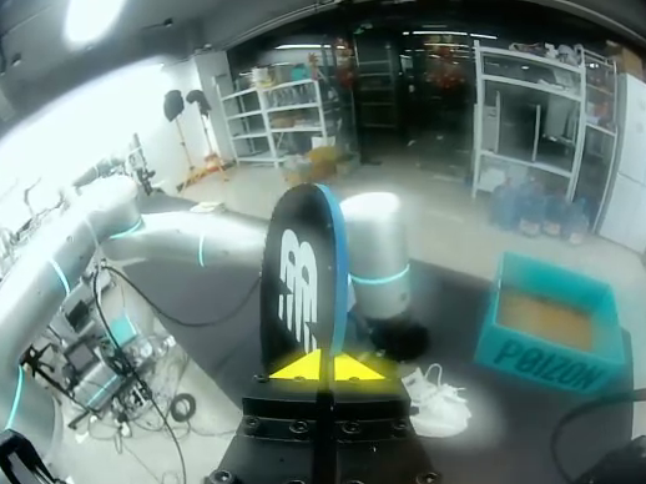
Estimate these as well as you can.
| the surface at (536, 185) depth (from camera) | 1.90 metres |
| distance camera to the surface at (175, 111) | 3.59 metres |
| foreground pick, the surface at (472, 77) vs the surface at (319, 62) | the surface at (472, 77) |
